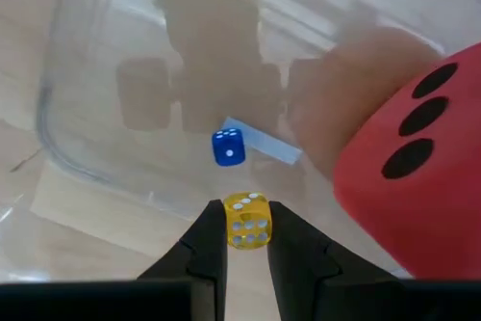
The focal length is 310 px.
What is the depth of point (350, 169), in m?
0.123
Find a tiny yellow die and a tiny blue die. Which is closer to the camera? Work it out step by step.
Tiny yellow die: at (247, 220), depth ~ 9.3 cm
Tiny blue die: at (227, 147), depth ~ 14.7 cm
Comparison: 9.3 < 14.7
Answer: tiny yellow die
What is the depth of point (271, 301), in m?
0.198
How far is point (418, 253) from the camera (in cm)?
8.2
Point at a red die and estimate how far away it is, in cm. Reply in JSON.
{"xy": [432, 173], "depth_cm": 8.4}
